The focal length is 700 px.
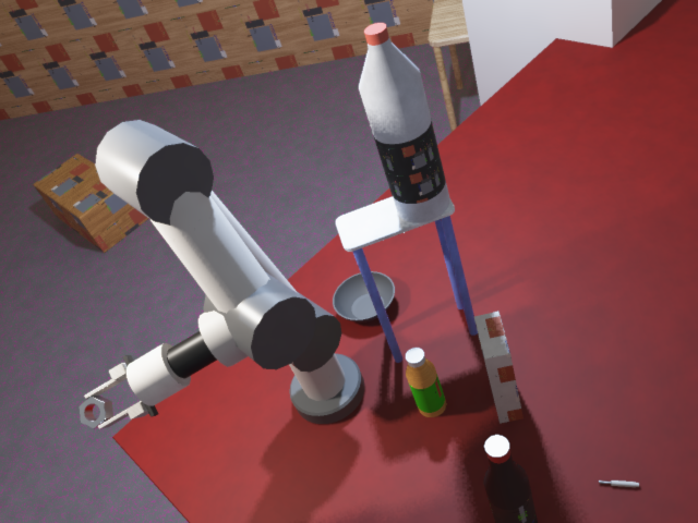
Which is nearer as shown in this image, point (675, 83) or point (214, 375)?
point (214, 375)

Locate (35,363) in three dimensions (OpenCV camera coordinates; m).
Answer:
(-1.204, 0.392, 2.682)

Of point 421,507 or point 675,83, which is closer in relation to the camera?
point 421,507

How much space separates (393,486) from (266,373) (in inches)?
14.57

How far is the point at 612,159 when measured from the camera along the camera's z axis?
153.9 centimetres

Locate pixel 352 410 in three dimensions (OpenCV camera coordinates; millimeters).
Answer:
(7, 268, 1256)

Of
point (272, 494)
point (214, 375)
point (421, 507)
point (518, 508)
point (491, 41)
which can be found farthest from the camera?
point (491, 41)

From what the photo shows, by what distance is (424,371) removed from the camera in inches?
44.61

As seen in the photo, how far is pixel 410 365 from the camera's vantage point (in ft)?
3.70

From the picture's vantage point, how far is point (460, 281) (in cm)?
120.7

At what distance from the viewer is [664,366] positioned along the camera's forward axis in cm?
115.3

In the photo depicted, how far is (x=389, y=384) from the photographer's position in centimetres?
128.2

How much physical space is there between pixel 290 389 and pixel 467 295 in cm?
36.8

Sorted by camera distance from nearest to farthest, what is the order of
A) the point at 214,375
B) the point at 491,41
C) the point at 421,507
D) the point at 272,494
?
the point at 421,507, the point at 272,494, the point at 214,375, the point at 491,41

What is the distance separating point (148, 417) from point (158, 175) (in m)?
0.71

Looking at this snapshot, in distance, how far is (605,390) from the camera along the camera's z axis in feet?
3.78

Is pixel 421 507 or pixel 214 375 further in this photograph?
pixel 214 375

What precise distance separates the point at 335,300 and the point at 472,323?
29.3 centimetres

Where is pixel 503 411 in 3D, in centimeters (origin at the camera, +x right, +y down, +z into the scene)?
(25.2, 24.5, 113.9)

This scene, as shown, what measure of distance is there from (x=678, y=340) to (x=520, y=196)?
19.15 inches

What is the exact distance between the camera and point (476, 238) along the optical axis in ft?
4.88

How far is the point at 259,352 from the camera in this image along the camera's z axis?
88.0cm

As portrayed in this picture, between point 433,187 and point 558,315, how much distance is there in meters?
0.40
